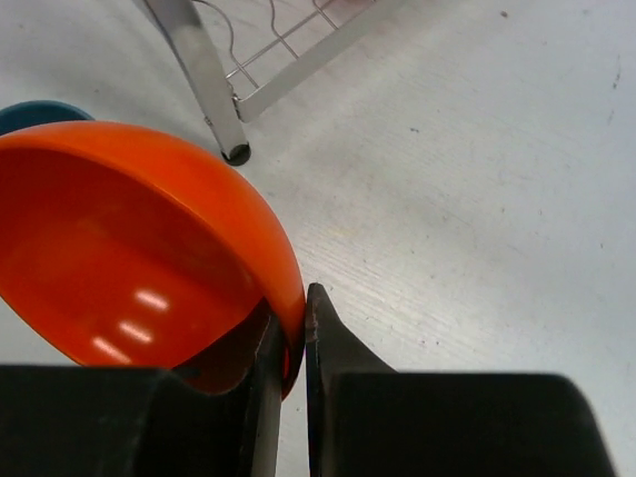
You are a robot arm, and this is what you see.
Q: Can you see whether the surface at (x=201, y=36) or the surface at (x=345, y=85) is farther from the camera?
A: The surface at (x=345, y=85).
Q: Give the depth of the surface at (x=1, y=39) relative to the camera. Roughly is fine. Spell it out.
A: Three hundred seventy-four millimetres.
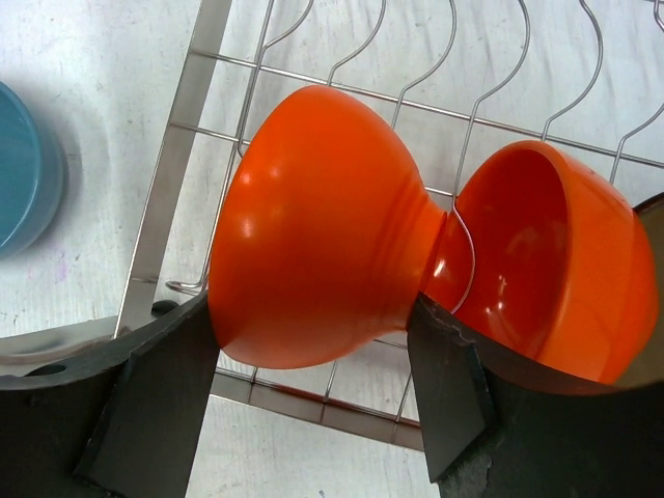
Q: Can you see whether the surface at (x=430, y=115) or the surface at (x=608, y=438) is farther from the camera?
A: The surface at (x=430, y=115).
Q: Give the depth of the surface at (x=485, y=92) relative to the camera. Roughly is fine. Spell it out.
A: Two hundred fifty-three millimetres.
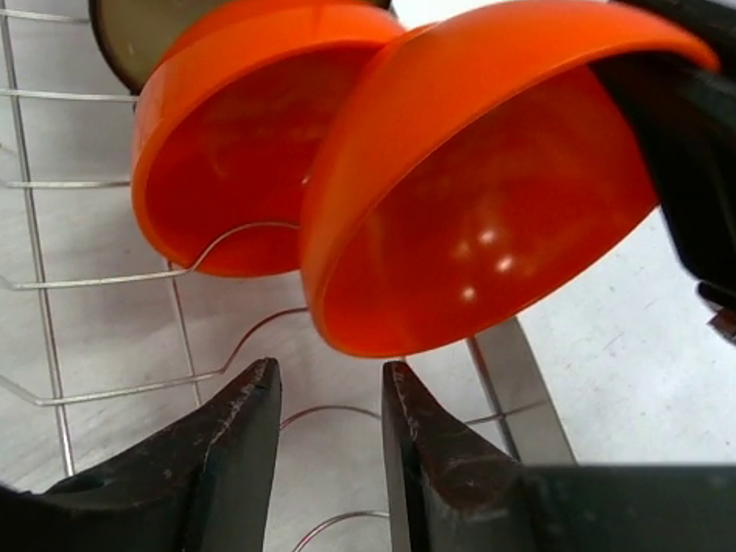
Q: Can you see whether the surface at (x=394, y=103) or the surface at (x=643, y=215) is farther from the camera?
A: The surface at (x=643, y=215).
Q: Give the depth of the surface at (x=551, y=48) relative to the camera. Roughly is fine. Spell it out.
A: One hundred thirteen millimetres.
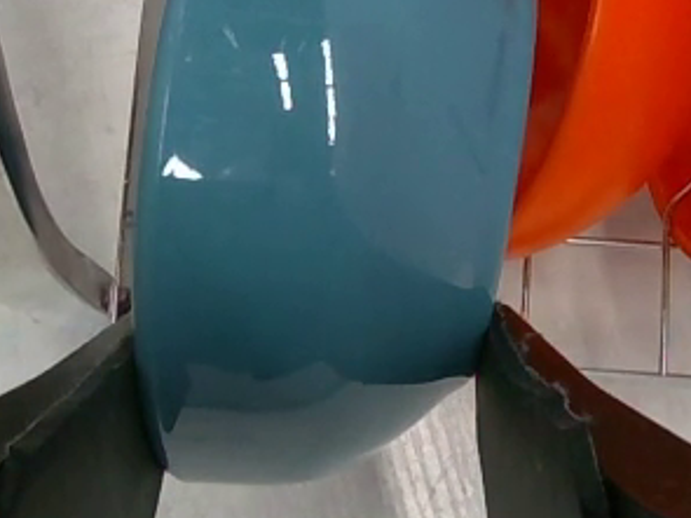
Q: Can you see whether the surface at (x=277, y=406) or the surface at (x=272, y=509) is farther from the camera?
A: The surface at (x=272, y=509).
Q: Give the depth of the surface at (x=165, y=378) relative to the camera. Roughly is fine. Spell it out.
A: One hundred thirteen millimetres.
